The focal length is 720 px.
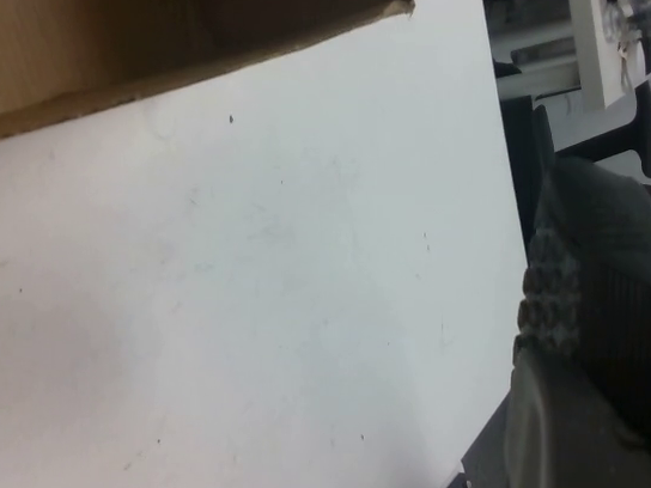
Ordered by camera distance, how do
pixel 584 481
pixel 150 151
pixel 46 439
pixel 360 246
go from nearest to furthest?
pixel 584 481
pixel 46 439
pixel 150 151
pixel 360 246

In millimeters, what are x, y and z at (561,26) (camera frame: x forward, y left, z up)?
(2607, -840, 772)

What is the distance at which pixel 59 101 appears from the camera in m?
0.308

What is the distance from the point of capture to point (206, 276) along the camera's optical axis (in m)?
0.387

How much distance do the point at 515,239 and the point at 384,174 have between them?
0.270m

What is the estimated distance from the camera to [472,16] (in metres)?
0.707

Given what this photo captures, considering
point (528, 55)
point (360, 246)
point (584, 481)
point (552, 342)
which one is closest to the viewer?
point (584, 481)

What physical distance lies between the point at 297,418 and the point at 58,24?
255 mm

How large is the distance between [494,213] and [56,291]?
1.652 ft

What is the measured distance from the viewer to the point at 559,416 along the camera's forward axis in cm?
8.9

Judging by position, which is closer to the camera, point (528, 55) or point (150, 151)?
point (150, 151)

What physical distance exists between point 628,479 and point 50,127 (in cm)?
29.6

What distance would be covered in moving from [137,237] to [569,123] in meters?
2.680

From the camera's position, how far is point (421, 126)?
23.83 inches

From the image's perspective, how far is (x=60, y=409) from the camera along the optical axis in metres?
0.310

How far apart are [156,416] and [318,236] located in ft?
0.557

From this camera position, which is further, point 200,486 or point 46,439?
point 200,486

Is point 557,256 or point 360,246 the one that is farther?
point 360,246

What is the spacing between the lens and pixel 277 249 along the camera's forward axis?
437 millimetres

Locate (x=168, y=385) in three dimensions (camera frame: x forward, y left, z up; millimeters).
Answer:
(359, 78, -70)

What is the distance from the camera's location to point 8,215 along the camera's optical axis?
29.8 centimetres

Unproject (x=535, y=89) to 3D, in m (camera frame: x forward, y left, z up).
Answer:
(1.364, -0.392, 0.290)

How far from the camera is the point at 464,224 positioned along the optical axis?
0.664 meters
